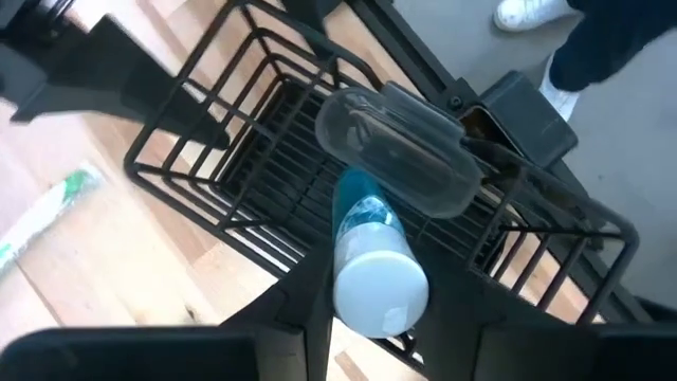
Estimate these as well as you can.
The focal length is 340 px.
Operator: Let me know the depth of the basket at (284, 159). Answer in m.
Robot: It's about 0.204 metres away.
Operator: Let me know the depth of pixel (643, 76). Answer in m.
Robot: It's about 0.983 metres away.
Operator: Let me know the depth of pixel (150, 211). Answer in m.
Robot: It's about 0.216 metres away.
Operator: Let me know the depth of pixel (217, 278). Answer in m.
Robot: It's about 0.213 metres away.
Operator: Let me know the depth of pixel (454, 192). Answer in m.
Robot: It's about 0.118 metres away.
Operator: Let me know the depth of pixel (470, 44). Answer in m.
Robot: It's about 0.962 metres away.
